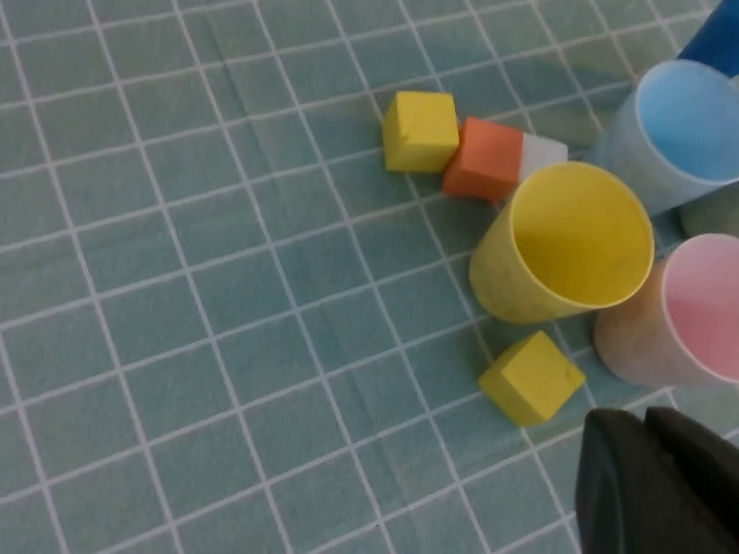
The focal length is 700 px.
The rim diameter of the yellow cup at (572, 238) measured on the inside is 6.8 centimetres.
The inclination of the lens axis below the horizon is 67 degrees.
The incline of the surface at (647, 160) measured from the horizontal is 79 degrees.
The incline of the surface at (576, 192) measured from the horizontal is 81 degrees.
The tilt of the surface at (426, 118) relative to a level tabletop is 1 degree.
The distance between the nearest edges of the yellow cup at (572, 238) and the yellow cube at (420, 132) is 4.8 centimetres.
